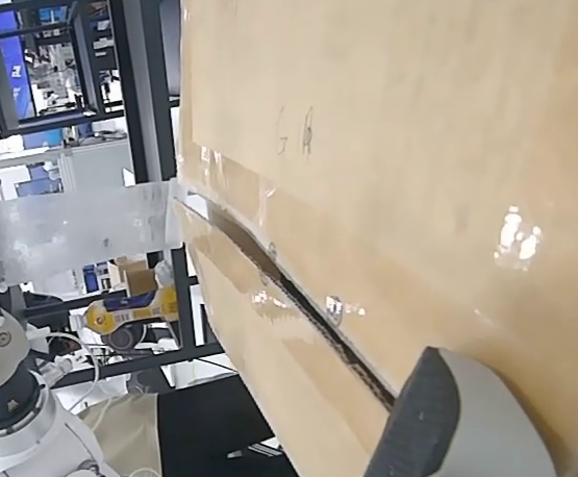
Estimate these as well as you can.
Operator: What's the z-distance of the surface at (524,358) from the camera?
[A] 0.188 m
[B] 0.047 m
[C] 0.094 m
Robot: C
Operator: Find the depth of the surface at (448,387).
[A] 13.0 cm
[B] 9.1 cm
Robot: B
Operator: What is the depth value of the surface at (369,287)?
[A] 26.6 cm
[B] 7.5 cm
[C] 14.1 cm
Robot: C
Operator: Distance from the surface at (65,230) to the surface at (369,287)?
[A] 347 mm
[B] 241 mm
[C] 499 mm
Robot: B
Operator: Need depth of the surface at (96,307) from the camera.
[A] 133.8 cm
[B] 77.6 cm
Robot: B
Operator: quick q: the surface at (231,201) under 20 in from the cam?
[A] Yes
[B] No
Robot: A
